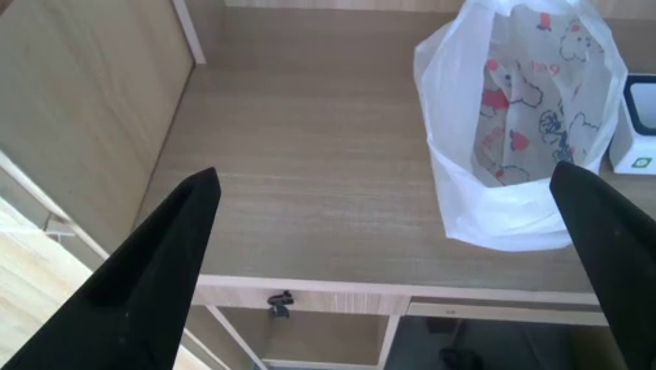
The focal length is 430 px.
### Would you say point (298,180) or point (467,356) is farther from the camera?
point (467,356)

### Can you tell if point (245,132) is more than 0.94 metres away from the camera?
No.

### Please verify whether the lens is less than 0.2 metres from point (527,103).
No.

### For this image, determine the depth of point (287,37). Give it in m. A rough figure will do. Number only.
0.66

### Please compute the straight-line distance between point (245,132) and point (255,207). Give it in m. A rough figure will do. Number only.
0.11

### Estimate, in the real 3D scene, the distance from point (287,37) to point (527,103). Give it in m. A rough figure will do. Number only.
0.35

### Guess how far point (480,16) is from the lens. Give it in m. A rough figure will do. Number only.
0.52

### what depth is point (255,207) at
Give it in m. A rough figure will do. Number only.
0.48

